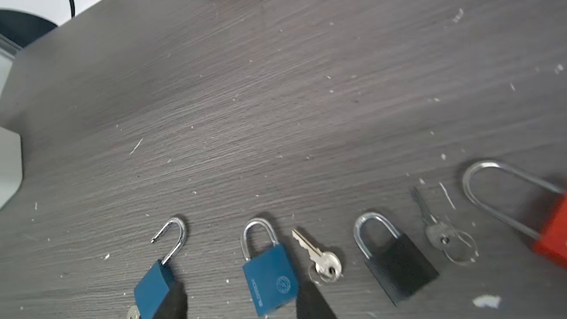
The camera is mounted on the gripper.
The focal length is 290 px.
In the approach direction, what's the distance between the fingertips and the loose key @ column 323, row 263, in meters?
Approximately 0.082 m
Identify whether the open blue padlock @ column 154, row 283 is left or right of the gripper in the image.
Left
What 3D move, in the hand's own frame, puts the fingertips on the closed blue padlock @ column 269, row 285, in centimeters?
Right by 2.0 cm, down by 10.0 cm, forward by 7.8 cm
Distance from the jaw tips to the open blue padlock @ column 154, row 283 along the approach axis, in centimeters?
Approximately 11.0 cm
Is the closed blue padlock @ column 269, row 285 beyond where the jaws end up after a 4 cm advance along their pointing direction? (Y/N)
Y
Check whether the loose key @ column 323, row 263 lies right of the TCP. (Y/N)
Y
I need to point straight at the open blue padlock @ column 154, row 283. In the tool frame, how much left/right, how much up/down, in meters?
Left by 0.076 m, down by 0.139 m
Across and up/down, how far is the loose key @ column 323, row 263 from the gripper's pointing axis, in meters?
Right by 0.058 m, down by 0.085 m
